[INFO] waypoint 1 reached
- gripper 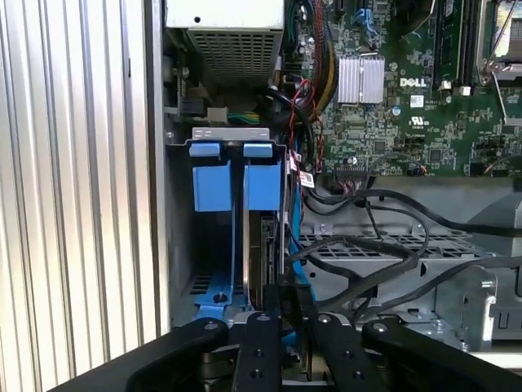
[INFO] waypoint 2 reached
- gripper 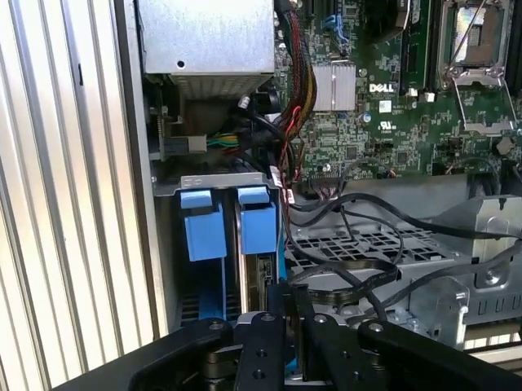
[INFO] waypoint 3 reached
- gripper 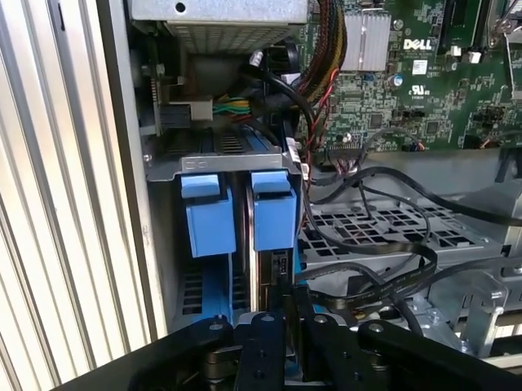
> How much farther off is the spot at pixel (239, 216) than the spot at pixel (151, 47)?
~25 millimeters.
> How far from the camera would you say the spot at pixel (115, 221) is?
~303 millimeters.
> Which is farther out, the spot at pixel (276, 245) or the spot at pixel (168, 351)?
The spot at pixel (276, 245).
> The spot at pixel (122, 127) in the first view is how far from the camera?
~336 millimeters.
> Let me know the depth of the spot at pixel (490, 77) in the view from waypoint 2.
~331 millimeters.
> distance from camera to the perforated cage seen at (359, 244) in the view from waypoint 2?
~325 millimeters.
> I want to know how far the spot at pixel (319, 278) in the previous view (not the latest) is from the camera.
~264 millimeters.
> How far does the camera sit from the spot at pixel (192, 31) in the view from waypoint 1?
~171 millimeters.
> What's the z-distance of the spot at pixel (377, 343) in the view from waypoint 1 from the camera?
~97 millimeters.
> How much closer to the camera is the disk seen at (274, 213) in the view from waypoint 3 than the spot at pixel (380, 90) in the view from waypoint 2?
169 millimeters.
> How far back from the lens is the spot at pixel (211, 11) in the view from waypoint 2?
~149 millimeters.
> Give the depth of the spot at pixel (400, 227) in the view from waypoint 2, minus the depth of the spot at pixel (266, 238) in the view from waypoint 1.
165 millimeters.
